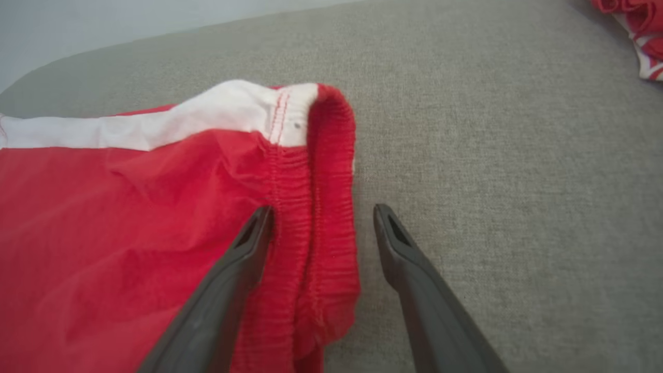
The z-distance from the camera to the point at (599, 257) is 9.8 cm.
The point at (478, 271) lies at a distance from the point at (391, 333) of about 4.3 cm.
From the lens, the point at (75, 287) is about 11.8 cm away.
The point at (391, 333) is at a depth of 9.8 cm.
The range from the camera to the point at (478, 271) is 10.3 cm.
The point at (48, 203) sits 15.4 cm from the camera.
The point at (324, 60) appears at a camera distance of 18.5 cm.
